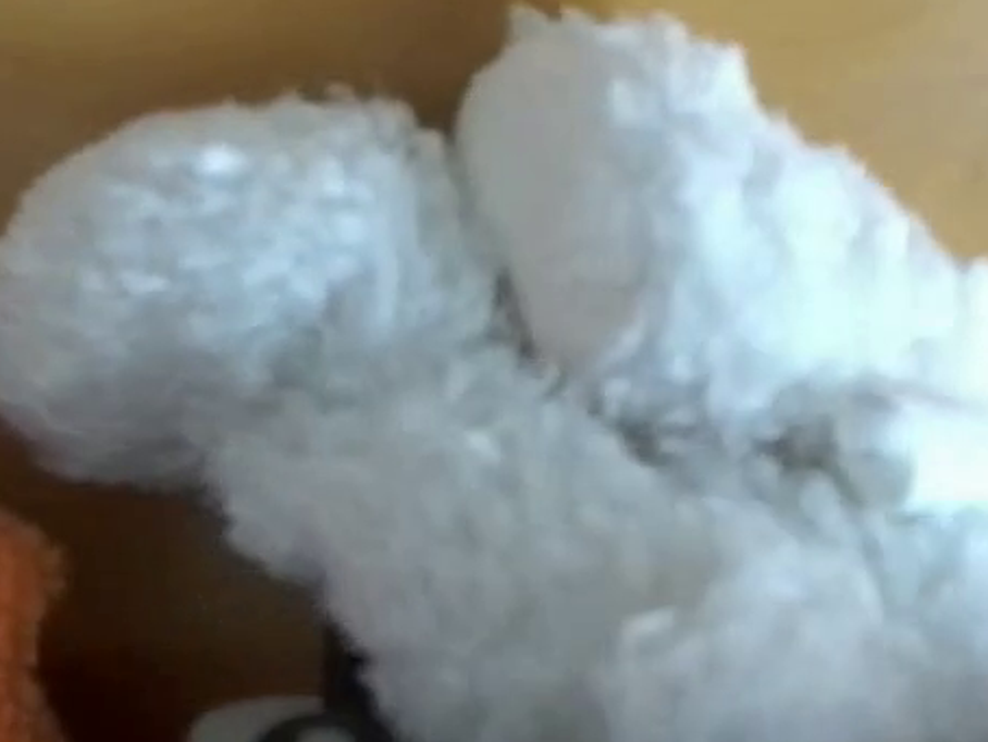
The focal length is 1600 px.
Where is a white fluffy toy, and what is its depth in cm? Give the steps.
Location: (547, 503)
Edge pixels: (384, 719), (867, 174)
Size in pixels = √((867 − 384)² + (719 − 174)²) = 728 px
Physical size ≈ 6.3 cm
Distance from the camera = focal length × physical size ÷ size in pixels = 1600 × 6.3 ÷ 728 = 13.8 cm
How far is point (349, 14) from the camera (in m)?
0.158
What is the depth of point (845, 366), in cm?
13.4
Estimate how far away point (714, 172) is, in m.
0.133
